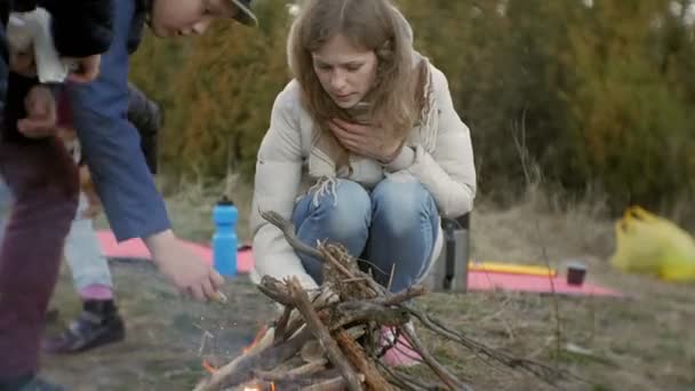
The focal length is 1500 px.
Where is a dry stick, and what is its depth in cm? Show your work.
Pixel: (489, 351)
Edges: (409, 310), (581, 378)
Size in pixels = √((581 - 409)² + (378 - 310)²) = 185 px
Actual size ≈ 36.4 cm
Distance from the camera = focal length · actual size / size in pixels = 1500 · 36.4 / 185 = 295.1 cm
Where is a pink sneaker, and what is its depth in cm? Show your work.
Pixel: (399, 350)
Edges: (382, 328), (413, 365)
Size in pixels = √((413 - 382)² + (365 - 328)²) = 48 px
Actual size ≈ 10.3 cm
Distance from the camera = focal length · actual size / size in pixels = 1500 · 10.3 / 48 = 321.9 cm
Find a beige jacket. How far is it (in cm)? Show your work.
Pixel: (314, 165)
Edges: (253, 201), (470, 140)
Size in pixels = √((470 - 253)² + (201 - 140)²) = 225 px
Actual size ≈ 58.0 cm
Distance from the camera = focal length · actual size / size in pixels = 1500 · 58.0 / 225 = 386.7 cm
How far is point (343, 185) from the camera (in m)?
3.851
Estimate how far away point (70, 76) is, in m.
2.904
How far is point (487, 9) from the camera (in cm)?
558.6
